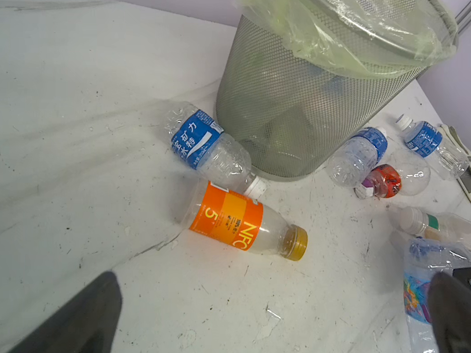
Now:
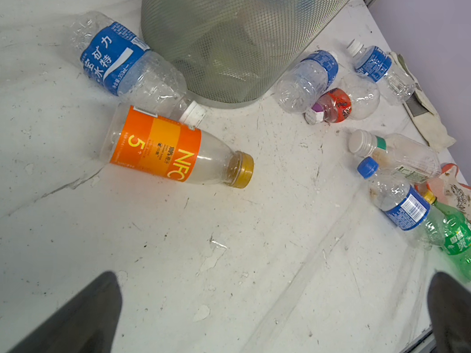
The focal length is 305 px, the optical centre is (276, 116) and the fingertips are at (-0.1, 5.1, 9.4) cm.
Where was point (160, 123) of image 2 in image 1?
[230, 198]
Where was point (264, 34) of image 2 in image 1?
[320, 122]
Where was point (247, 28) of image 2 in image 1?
[306, 117]
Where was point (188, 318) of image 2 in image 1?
out of view
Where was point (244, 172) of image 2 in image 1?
[299, 245]
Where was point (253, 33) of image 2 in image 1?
[310, 121]
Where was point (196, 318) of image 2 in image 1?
out of view
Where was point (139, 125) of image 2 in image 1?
[215, 199]
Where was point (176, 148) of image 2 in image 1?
[242, 221]
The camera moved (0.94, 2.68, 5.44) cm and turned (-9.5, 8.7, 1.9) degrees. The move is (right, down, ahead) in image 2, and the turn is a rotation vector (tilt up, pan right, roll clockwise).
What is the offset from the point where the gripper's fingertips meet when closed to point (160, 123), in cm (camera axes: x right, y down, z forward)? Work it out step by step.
Match in image 1: (230, 198)
Lens distortion: small, but non-square pixels can throw off triangulation
Depth by eye ≈ 30.8 cm
Right of the camera = (x − centre x) × depth / focal length = (160 − 276) × 30.8 / 305 = -11.7 cm
Down from the camera = (y − centre y) × depth / focal length = (123 − 116) × 30.8 / 305 = 0.7 cm
From the fingertips = (right, down, depth) − fingertips = (-11.7, 0.7, 30.8) − (-0.1, 5.1, 9.4) = (-11.6, -4.4, 21.4) cm
Between the fingers? no
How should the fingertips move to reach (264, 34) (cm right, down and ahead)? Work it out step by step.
Match in image 1: (320, 122)
Lens distortion: small, but non-square pixels can throw off triangulation
Depth by eye ≈ 32.2 cm
Right of the camera ≈ -1.3 cm
Down from the camera ≈ -8.1 cm
From the fingertips = (right, down, depth) − fingertips = (-1.3, -8.1, 32.2) − (-0.1, 5.1, 9.4) = (-1.2, -13.2, 22.8) cm
Between the fingers? no
